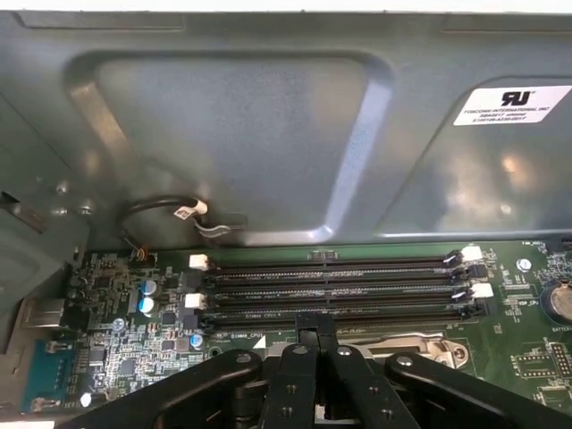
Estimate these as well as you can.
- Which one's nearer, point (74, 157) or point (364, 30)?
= point (364, 30)
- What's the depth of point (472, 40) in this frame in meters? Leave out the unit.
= 0.087
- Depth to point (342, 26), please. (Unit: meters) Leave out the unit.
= 0.082
